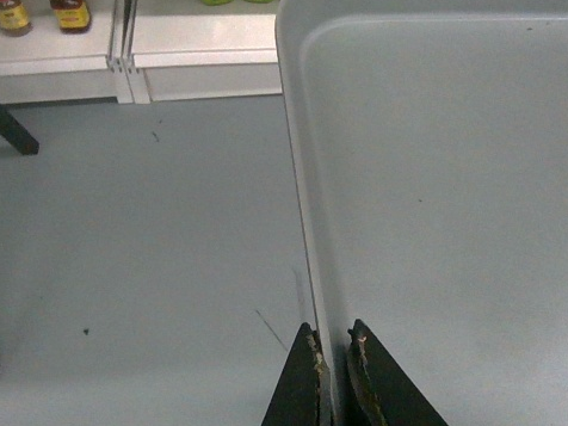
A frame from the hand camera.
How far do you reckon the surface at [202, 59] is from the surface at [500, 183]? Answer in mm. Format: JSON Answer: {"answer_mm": 1098}
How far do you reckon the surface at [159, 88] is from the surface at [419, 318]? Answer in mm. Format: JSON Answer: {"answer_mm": 1219}
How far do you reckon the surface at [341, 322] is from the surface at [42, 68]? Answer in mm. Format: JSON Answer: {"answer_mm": 1211}
